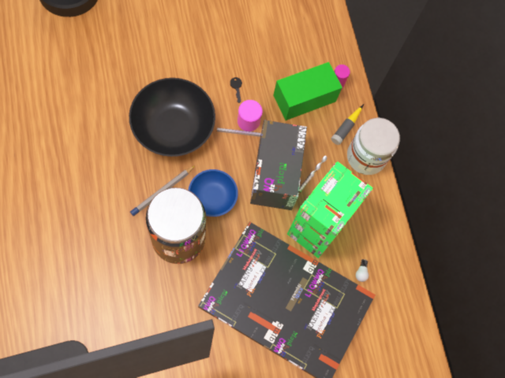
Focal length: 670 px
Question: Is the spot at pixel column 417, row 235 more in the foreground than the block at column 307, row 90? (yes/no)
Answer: no

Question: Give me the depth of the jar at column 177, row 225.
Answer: 0.941m

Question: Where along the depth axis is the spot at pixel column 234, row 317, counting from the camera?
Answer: 1.035m

